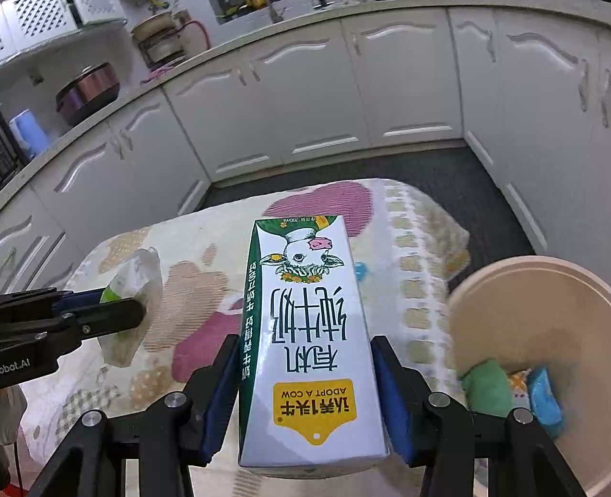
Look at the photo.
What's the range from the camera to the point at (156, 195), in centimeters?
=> 119.3
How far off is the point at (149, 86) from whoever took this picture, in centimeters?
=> 112.7
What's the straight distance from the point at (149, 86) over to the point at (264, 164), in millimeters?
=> 750
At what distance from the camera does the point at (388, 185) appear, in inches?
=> 12.6
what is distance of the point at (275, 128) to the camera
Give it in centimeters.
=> 138.3
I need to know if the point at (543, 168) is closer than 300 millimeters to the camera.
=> No.
